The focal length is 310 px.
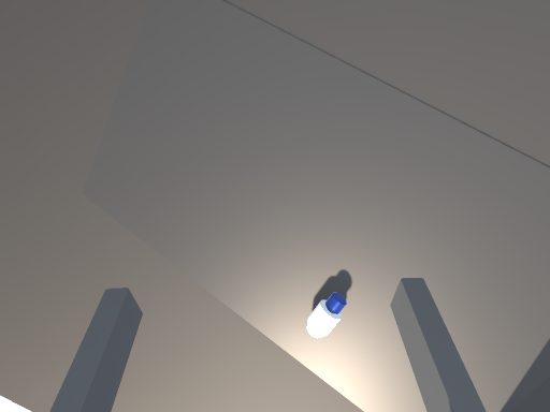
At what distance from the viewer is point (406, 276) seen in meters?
0.231

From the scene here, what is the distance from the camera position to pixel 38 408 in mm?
408

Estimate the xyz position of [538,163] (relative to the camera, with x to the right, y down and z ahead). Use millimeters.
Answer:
(167, -27, 195)

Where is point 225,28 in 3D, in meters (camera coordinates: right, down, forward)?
(-0.041, -0.144, 0.250)

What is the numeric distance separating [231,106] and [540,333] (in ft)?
0.913

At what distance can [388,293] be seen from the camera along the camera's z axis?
0.777 ft

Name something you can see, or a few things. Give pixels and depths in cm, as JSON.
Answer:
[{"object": "plug", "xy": [326, 315], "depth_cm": 23.5}]

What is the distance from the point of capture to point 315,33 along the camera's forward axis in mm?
229

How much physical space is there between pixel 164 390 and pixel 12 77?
0.378m

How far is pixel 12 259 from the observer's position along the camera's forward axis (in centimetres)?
38.2

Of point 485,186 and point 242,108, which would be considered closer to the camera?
point 485,186

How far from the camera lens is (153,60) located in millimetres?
276

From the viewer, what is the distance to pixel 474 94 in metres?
0.202

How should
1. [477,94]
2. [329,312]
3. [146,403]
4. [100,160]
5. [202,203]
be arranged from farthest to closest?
[146,403]
[100,160]
[202,203]
[329,312]
[477,94]

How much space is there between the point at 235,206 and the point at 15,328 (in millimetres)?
365

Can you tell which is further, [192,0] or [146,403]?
[146,403]

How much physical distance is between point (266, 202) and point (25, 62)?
0.308 metres

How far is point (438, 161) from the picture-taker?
0.699ft
